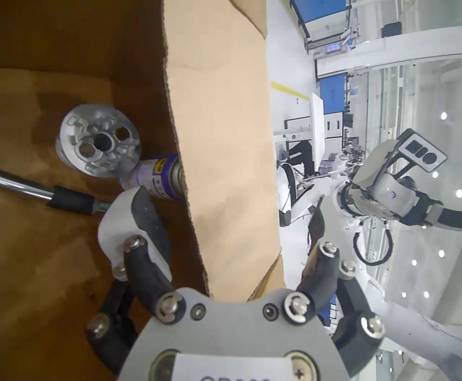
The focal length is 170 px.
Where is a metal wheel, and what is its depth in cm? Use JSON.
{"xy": [97, 140], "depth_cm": 13.3}
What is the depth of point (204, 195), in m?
0.10
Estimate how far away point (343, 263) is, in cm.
7.8
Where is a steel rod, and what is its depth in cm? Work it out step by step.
Position in the image: (50, 194)
Edges: (49, 206), (56, 185)
Span in pixels = sqrt((56 - 49)**2 + (206 - 185)**2) = 22 px
Physical span ~ 1.9 cm
Depth = focal length * physical span / span in pixels = 170 * 1.9 / 22 = 14.7 cm
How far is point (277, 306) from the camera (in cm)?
5.8
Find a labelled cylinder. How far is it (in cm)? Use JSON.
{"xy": [159, 174], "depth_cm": 15.6}
